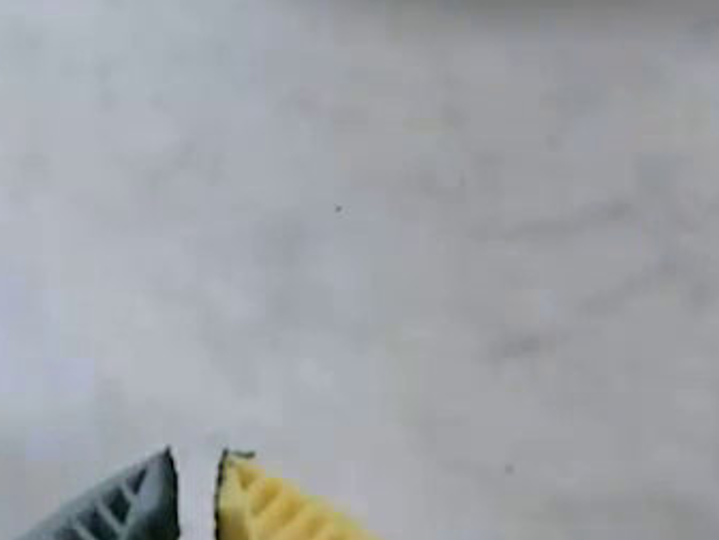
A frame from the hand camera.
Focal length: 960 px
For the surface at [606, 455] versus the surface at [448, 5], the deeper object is the surface at [448, 5].
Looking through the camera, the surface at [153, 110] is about eighteen centimetres away.
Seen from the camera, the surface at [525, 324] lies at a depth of seventeen centimetres.
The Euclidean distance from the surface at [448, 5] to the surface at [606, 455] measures nine centimetres.
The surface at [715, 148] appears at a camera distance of eighteen centimetres.
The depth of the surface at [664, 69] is eighteen centimetres.
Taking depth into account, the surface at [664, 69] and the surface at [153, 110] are nine centimetres apart.
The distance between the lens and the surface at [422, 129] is eighteen centimetres.
